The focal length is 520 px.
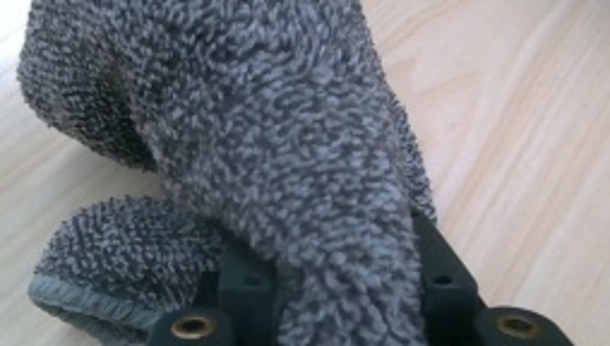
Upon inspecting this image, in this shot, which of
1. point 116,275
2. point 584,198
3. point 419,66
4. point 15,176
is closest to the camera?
point 116,275

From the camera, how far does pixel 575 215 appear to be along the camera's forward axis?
167mm

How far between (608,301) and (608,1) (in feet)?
0.446

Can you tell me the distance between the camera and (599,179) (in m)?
0.176

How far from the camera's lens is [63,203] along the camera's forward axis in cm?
14.6

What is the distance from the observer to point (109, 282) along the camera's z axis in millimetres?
101

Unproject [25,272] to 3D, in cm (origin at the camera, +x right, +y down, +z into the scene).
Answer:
(-7.5, 2.7, 13.3)

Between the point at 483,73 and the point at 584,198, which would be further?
the point at 483,73

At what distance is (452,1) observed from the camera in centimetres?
21.4

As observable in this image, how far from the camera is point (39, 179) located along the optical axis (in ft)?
0.488

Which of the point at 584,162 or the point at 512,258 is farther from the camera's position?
the point at 584,162

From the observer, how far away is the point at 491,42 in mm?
204

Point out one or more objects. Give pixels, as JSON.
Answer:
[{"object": "cloth", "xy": [272, 150]}]

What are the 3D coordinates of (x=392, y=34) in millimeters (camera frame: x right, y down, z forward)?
(32, -51, 200)

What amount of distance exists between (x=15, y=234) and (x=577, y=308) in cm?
16.0

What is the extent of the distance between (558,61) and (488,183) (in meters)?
0.068

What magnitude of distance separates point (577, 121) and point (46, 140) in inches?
6.96

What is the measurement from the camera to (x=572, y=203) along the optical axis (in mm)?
169
